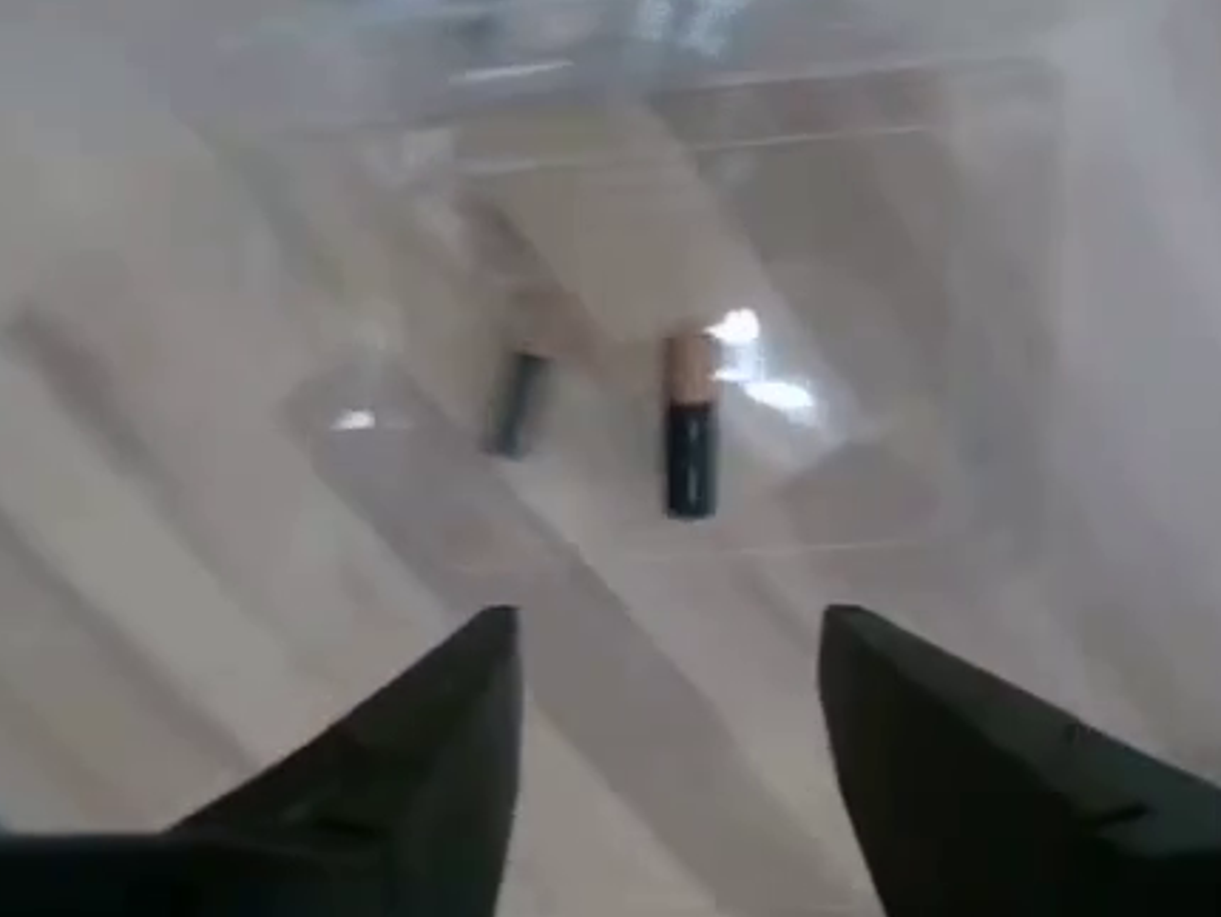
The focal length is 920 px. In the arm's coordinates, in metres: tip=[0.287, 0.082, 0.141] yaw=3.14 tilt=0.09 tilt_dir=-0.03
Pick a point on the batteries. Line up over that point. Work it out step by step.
Batteries: at (685, 461)
Where the gripper would land: (685, 361)
Gap right in the picture ≈ 0.001 m
Gap up in the picture ≈ -0.028 m
Picture right, in the arm's axes = (cos(yaw), sin(yaw)) = (cos(3.14), sin(3.14)) = (-1.000, 0.002)
Picture up, in the arm's axes = (-sin(yaw), cos(yaw)) = (-0.002, -1.000)
Move = gap right · picture right + gap up · picture up = 0.001 · (-1.000, 0.002) + (-0.028) · (-0.002, -1.000) = (-0.001, 0.028) m
Goal = tip + move = (0.287, 0.082) + (-0.001, 0.028) = (0.286, 0.110) m
Length of the move = √((-0.001)² + 0.028²) = 0.028 m
Lined up to begin with (within 0.02 m)? 0.028 ≥ 0.02, so no
